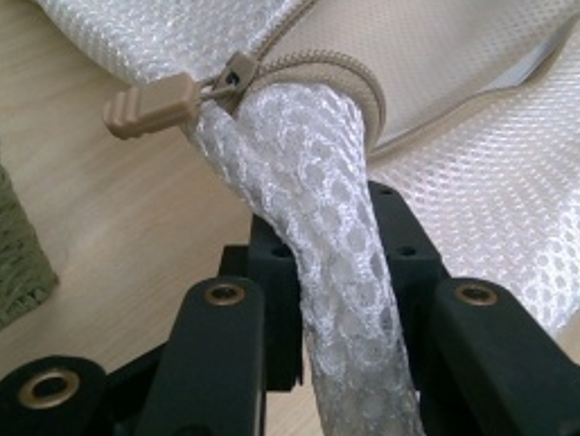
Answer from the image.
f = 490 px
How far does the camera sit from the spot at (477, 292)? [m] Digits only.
0.073
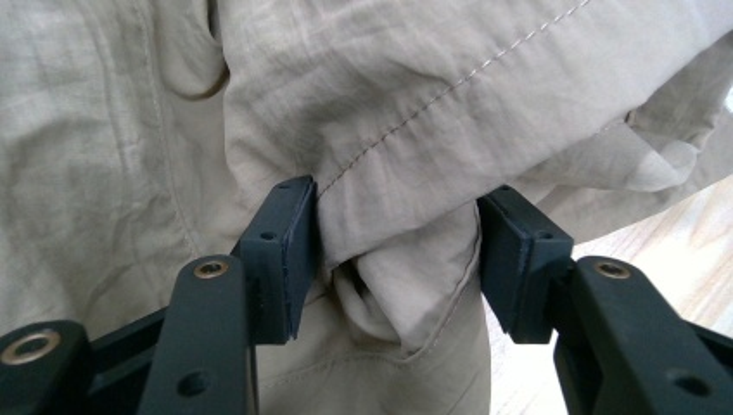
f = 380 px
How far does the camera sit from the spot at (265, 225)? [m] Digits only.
0.083
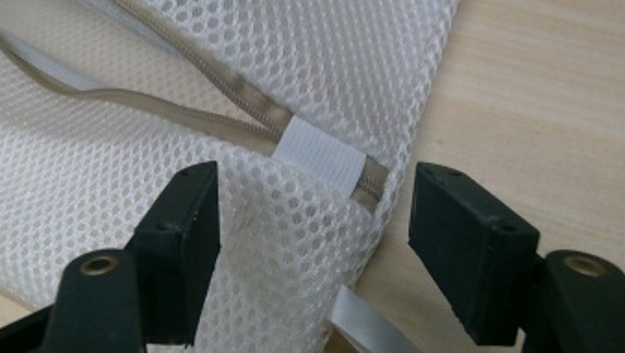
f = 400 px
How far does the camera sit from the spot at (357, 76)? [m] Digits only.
0.133
